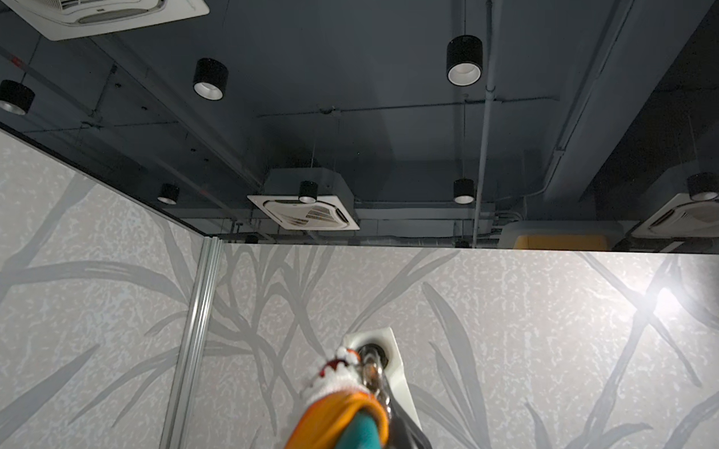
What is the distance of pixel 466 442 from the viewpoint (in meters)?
0.653

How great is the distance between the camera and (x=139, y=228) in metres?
0.695

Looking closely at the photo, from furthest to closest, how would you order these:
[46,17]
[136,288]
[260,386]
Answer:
[46,17] → [260,386] → [136,288]

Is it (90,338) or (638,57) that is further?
(638,57)

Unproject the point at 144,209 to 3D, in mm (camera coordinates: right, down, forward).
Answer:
(-385, -25, 705)

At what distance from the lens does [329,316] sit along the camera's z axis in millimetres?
779

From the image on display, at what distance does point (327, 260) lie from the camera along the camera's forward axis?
81.5cm

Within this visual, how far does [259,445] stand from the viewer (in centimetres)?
73.4

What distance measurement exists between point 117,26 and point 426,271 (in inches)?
78.03

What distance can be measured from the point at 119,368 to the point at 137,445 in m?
0.147

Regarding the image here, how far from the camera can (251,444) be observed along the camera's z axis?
2.420 ft

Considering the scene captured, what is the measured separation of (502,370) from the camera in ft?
2.211

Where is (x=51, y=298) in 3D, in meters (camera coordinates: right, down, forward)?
(-0.430, 0.097, 0.552)

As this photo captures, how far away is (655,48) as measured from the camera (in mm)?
2111

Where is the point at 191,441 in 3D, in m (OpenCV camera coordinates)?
(-0.327, 0.397, 0.765)

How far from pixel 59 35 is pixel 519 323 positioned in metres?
2.443

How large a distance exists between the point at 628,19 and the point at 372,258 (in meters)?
2.119

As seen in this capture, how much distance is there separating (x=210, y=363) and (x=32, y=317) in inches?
13.48

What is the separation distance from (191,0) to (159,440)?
1.715 meters

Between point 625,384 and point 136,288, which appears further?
point 136,288

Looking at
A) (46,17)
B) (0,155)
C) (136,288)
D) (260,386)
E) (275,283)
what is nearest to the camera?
(0,155)

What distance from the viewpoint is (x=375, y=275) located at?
0.781 m
